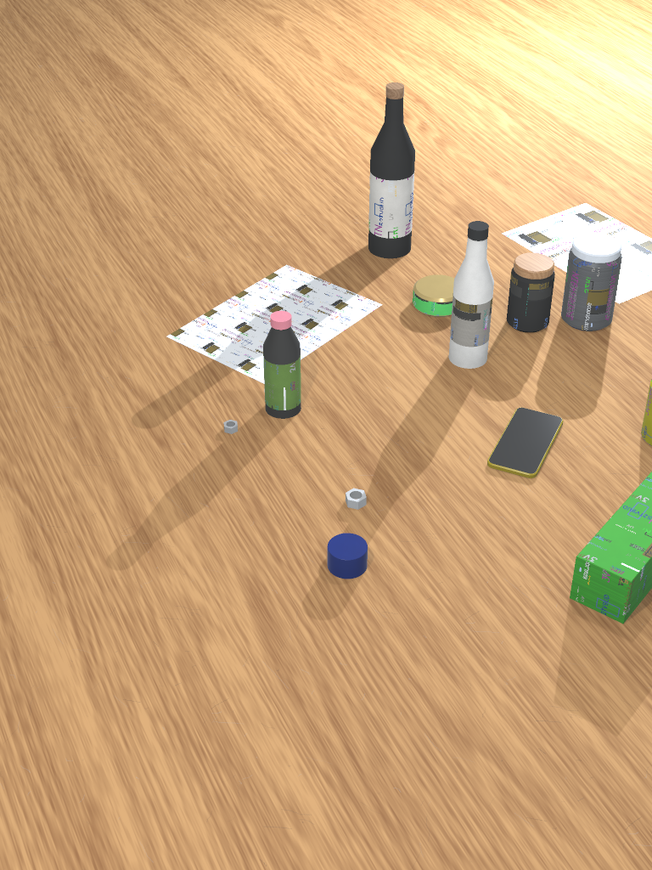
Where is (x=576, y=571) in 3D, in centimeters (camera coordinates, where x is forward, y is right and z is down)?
(155.5, 30.4, 16.5)

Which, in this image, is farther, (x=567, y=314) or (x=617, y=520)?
(x=567, y=314)

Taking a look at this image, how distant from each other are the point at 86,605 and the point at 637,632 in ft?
2.200

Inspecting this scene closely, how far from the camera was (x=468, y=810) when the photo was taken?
1.337 metres

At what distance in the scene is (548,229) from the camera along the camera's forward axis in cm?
234.4

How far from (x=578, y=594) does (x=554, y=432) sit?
0.337 m

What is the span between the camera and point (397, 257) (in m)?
2.261

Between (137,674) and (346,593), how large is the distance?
278mm

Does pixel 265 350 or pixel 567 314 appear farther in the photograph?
pixel 567 314

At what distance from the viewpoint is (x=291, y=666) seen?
1.497m

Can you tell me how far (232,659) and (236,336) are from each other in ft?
2.290

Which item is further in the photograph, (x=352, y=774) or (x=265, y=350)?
(x=265, y=350)

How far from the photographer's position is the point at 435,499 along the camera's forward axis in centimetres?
173.8

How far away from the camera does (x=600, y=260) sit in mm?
1990

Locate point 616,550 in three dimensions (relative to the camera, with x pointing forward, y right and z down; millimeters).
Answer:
(1550, 351, 140)

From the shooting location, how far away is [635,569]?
5.001ft

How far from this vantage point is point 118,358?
6.594 ft
